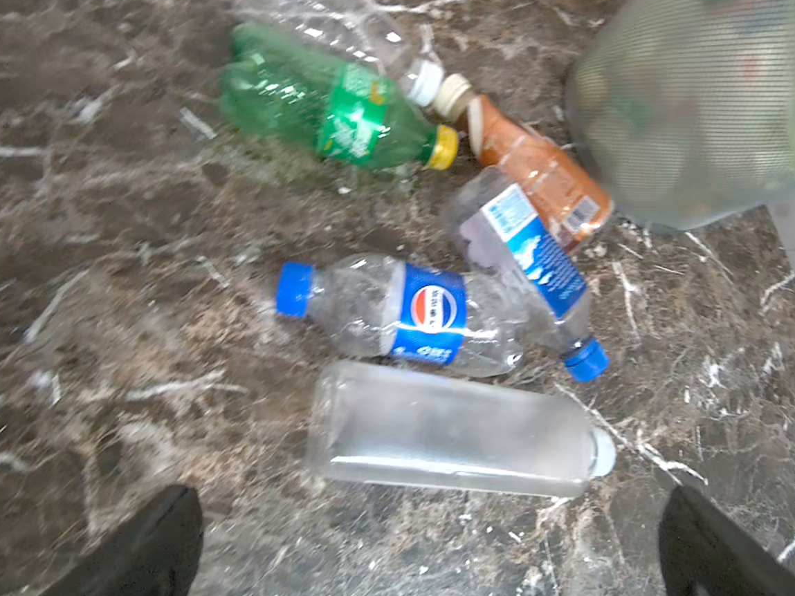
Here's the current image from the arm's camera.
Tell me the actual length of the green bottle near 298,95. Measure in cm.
I make the green bottle near 298,95 about 15.8 cm.

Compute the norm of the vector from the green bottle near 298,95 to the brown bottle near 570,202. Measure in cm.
Around 20.7 cm, point to point.

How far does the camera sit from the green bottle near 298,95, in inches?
Roughly 11.3 in.

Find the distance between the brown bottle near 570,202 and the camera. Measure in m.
Roughly 0.354 m from the viewpoint.

